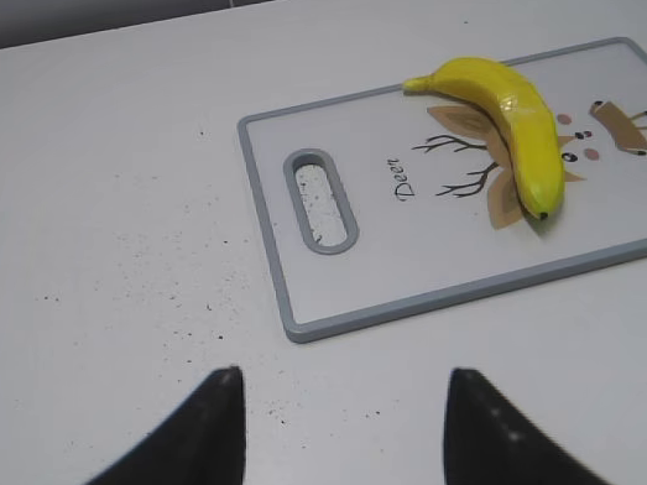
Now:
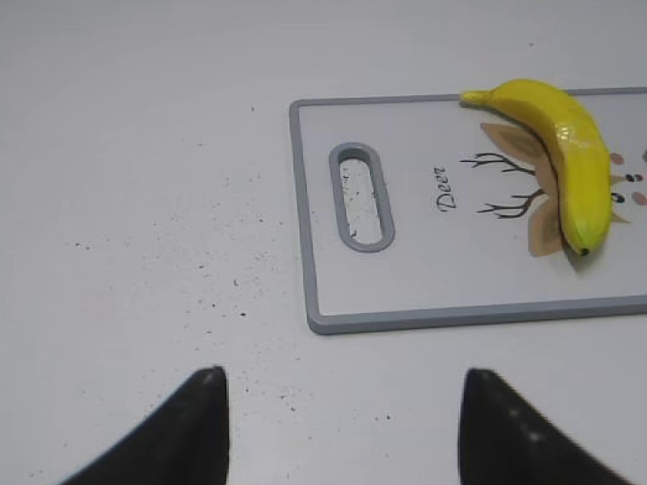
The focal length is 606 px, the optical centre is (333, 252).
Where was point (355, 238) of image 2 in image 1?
[320, 242]
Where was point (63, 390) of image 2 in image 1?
[53, 444]
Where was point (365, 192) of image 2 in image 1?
[324, 195]
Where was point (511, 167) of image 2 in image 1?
[462, 146]
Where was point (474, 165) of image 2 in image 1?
[426, 150]
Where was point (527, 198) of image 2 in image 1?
[482, 173]
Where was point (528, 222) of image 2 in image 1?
[487, 196]
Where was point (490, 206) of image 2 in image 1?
[447, 187]
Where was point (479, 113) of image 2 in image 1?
[424, 98]
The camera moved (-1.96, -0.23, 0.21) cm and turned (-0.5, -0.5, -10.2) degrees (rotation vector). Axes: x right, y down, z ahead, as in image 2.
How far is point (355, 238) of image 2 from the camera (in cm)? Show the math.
Match in image 1: (320, 242)
Lens distortion: small
Without the rotation = (320, 242) rotated by (0.5, 0.5, 10.2) degrees = (328, 235)
Parallax in x = 328 - 355 = -27 px
Pixels from centre = 328 - 333 = -5 px
Depth = (focal length * move right - pixels from centre * move ahead) / parallax = (606 * (-1.96) - (-5) * 0.21) / (-27) = (-1187.76 - (-1.05)) / (-27) = -1186.71 / (-27) = 44.0 cm
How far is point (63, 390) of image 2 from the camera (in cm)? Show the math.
Match in image 1: (53, 444)
Lens distortion: small
Without the rotation = (53, 444) rotated by (0.5, 0.5, 10.2) degrees = (31, 386)
Parallax in x = 31 - 63 = -32 px
Pixels from centre = 31 - 333 = -302 px
Depth = (focal length * move right - pixels from centre * move ahead) / parallax = (606 * (-1.96) - (-302) * 0.21) / (-32) = (-1187.76 - (-63.42)) / (-32) = -1124.34 / (-32) = 35.1 cm
